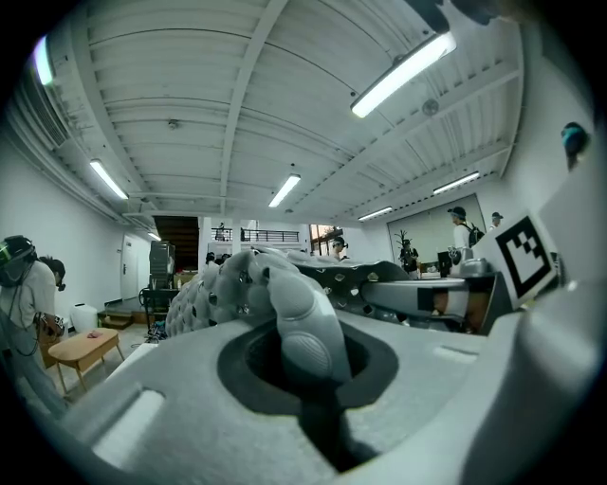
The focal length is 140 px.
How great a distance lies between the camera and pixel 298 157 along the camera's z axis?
2.04 metres

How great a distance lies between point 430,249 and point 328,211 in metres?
3.79

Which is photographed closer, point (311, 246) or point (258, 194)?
point (258, 194)

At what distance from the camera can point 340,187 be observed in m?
3.03

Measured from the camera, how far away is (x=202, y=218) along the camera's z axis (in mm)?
3339

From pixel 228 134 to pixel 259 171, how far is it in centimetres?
97.5

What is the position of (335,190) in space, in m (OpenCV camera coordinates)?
(0.752, -1.093, 3.180)

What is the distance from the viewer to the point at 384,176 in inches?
103.94

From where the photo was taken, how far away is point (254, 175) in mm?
2353

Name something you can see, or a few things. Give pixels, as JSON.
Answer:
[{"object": "bath mat", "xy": [231, 292]}]

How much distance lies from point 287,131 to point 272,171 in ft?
2.87

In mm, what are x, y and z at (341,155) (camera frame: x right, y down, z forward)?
(623, -1311, 2056)

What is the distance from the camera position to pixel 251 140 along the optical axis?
5.274 feet

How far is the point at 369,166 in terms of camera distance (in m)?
2.31

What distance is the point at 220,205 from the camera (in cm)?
294.7

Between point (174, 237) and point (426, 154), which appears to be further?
point (174, 237)

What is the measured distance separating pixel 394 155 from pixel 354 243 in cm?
440.7

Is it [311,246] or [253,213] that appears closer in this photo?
[253,213]
